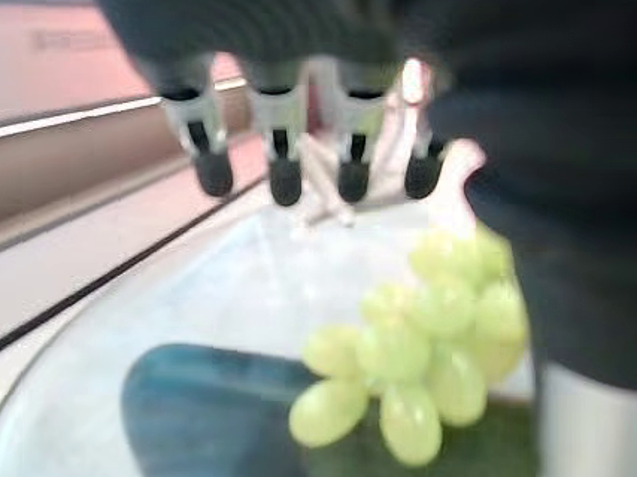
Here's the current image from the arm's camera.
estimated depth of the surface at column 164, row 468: 16 cm
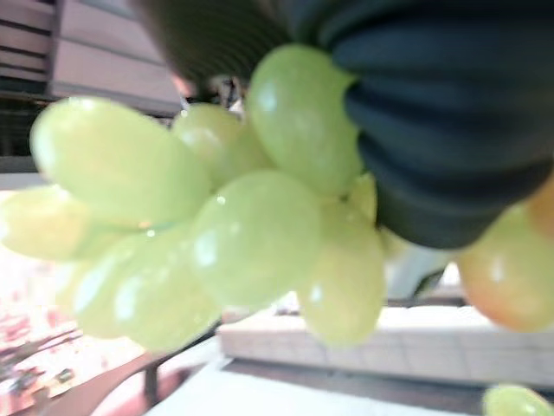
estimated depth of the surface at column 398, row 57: 4 cm
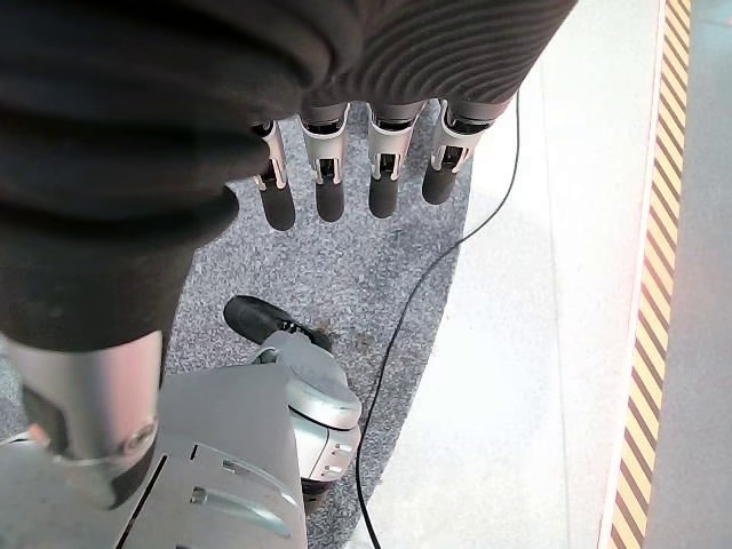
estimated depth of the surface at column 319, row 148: 14 cm
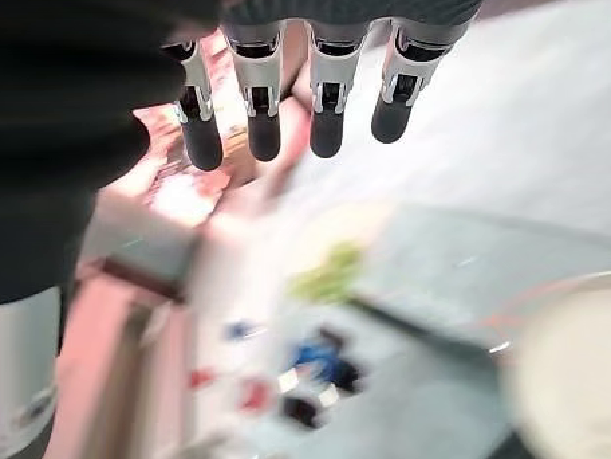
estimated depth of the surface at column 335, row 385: 71 cm
